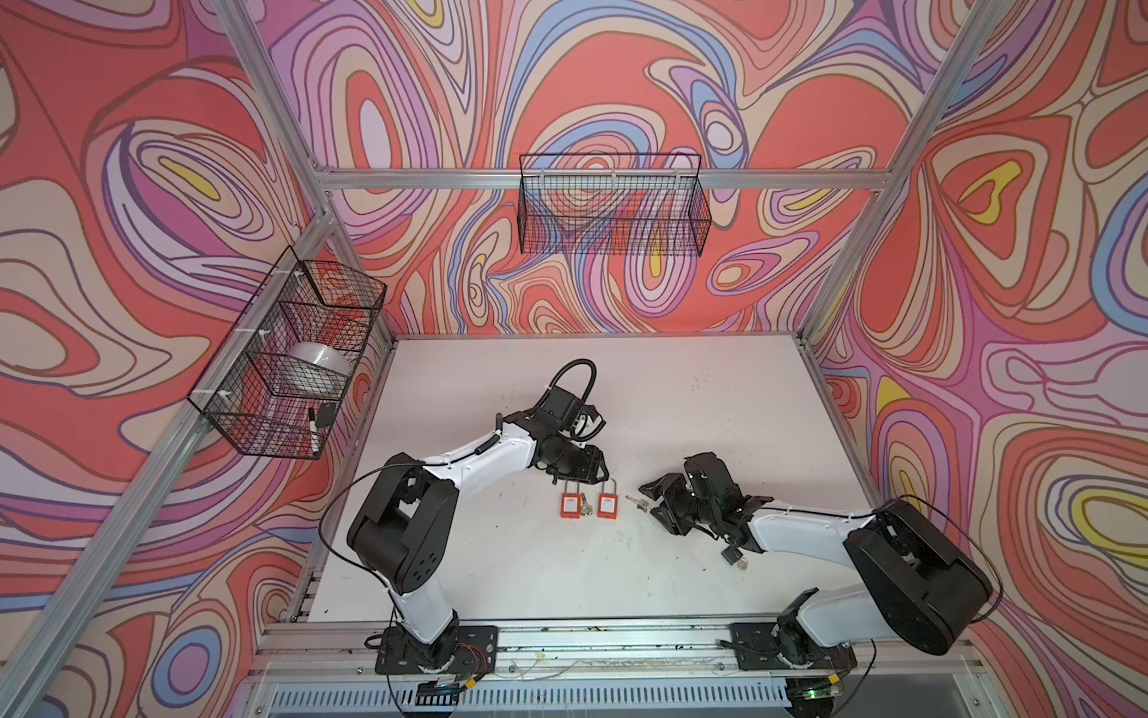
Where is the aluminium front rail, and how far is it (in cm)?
(320, 651), 75.3 cm
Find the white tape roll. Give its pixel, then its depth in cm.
(321, 371), 71.8 cm
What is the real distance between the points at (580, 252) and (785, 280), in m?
0.551
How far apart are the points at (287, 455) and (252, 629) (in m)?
0.312
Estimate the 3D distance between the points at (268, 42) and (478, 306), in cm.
64.3
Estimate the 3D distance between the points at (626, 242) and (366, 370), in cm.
75.7
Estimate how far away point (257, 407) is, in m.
0.724
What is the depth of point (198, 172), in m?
0.648
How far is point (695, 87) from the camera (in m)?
0.833
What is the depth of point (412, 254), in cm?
108.2
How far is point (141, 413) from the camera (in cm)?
57.1
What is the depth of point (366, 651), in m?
0.742
